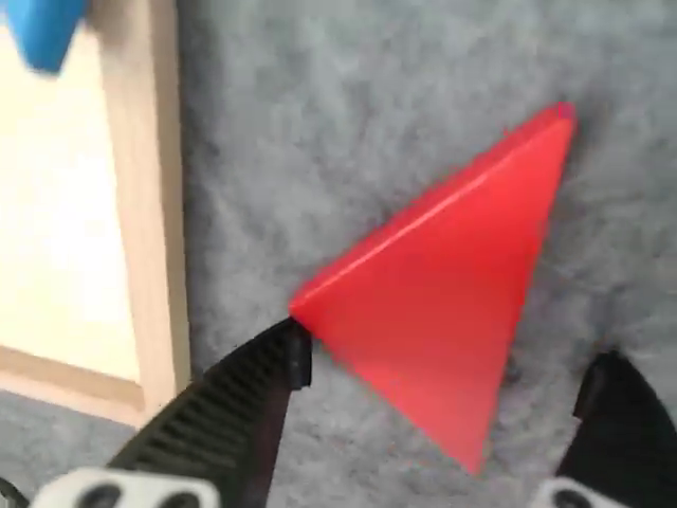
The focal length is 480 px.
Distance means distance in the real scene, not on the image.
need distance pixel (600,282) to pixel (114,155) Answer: The 3D distance between pixel (600,282) and pixel (114,155) comes to 9.6 cm.
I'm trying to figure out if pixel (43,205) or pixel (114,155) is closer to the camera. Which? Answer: Between pixel (43,205) and pixel (114,155), the one closer to the camera is pixel (114,155).
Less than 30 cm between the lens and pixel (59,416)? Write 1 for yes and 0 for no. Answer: 1
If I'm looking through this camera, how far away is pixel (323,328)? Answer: Relative to the camera, pixel (323,328) sits at a depth of 11.1 cm.
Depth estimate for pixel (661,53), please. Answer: Pixel (661,53) is at a depth of 7.1 cm.
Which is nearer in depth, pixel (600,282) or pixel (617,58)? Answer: Between pixel (600,282) and pixel (617,58), the one closer to the camera is pixel (617,58).
